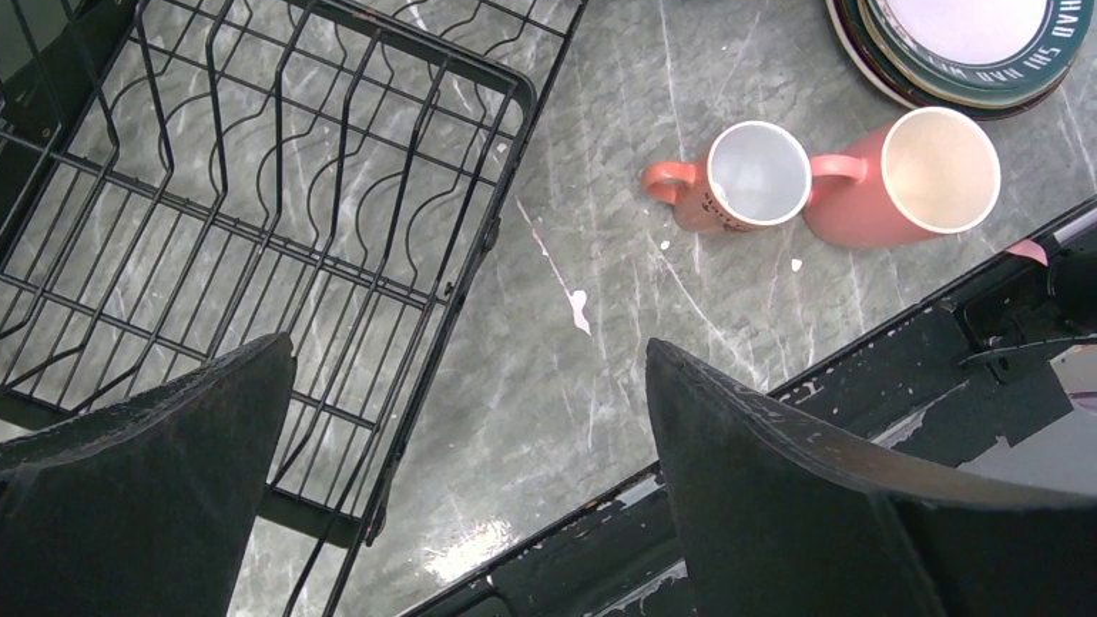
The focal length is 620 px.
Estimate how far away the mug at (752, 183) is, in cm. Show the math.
Actual size: about 6.9 cm
Opposite edges: (726, 129), (772, 224)
Apparent size = sqrt((772 - 726)^2 + (224 - 129)^2) = 106 px
Distance = focal length * actual size / apparent size = 620 * 6.9 / 106 = 40.4 cm
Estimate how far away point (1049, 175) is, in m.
0.511
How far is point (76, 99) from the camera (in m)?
0.399
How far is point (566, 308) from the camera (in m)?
0.448
